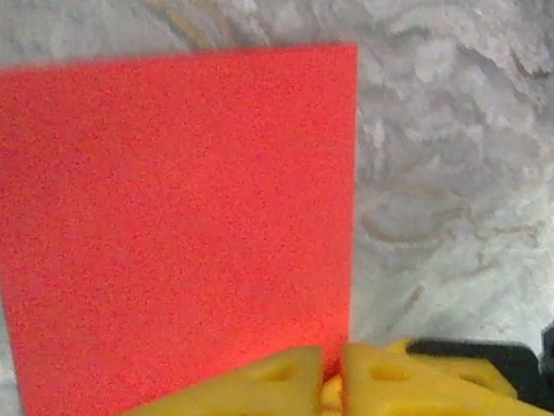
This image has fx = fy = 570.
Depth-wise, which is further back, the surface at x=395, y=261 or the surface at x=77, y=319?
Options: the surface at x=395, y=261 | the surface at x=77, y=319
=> the surface at x=395, y=261
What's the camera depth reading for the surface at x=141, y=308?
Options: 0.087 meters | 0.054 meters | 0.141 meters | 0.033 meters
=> 0.141 meters
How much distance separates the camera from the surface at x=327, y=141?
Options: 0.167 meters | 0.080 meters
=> 0.167 meters
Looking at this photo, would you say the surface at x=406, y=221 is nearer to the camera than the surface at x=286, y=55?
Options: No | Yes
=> No
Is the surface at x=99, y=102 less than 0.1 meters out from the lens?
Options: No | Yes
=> No
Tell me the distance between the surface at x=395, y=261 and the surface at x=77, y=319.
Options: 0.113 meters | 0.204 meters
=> 0.113 meters
